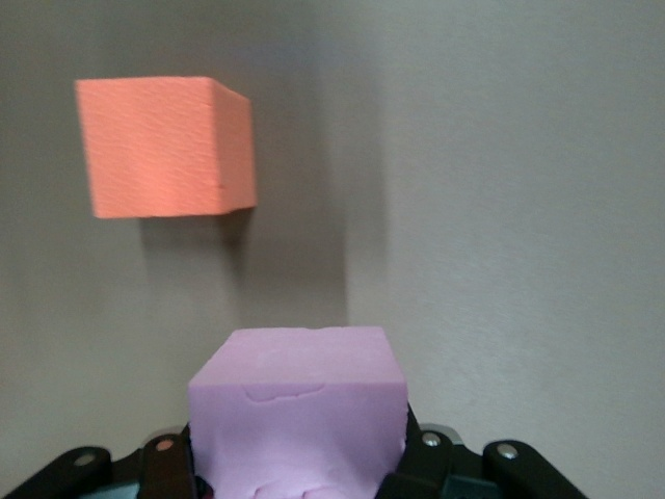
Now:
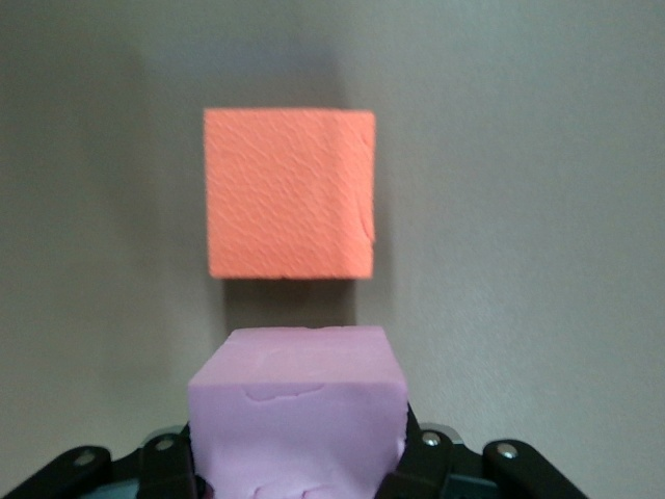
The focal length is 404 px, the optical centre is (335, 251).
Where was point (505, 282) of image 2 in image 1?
[380, 223]
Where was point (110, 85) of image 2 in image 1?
[28, 61]
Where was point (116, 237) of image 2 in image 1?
[49, 196]
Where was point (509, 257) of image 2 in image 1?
[382, 201]
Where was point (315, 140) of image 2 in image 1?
[165, 101]
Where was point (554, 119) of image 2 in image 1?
[413, 73]
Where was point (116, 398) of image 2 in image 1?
[63, 335]
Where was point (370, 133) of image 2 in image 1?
[208, 93]
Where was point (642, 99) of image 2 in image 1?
[490, 52]
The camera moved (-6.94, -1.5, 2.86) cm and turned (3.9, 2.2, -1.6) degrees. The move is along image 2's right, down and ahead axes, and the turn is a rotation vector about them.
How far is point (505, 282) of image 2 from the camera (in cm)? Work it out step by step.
Match in image 1: (380, 223)
Lens distortion: small
Without the rotation = (380, 223) rotated by (-3.9, -2.2, 1.6) degrees = (365, 252)
Shift in x = 365 - 505 = -140 px
Pixels from centre = 365 - 335 = 30 px
Depth = (focal length * move right - pixels from centre * move ahead) / shift = (404 * (-6.94) - 30 * 2.86) / (-140) = (-2803.76 - 85.8) / (-140) = -2889.56 / (-140) = 20.6 cm
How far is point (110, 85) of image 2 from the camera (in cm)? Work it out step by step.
Match in image 1: (28, 61)
Lens distortion: small
Without the rotation = (28, 61) rotated by (-3.9, -2.2, 1.6) degrees = (18, 80)
Shift in x = 18 - 110 = -92 px
Pixels from centre = 18 - 335 = -317 px
Depth = (focal length * move right - pixels from centre * move ahead) / shift = (404 * (-6.94) - (-317) * 2.86) / (-92) = (-2803.76 - (-906.62)) / (-92) = -1897.14 / (-92) = 20.6 cm
